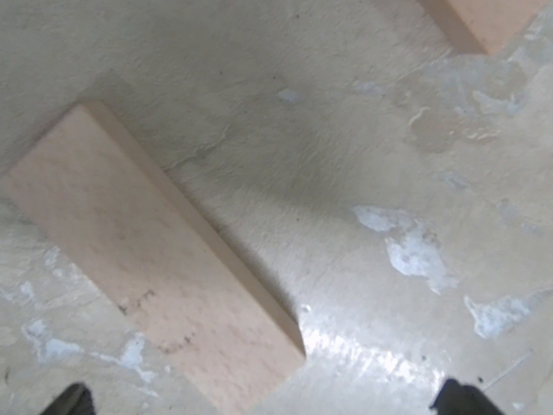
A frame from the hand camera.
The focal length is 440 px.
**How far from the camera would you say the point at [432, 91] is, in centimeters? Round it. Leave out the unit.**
12

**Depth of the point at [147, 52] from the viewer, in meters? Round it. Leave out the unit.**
0.12

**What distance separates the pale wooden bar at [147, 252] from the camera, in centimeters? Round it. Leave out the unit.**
12

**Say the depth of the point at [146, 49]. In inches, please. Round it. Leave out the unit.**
5

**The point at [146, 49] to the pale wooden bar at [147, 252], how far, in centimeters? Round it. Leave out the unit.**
5

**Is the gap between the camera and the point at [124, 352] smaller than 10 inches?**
Yes

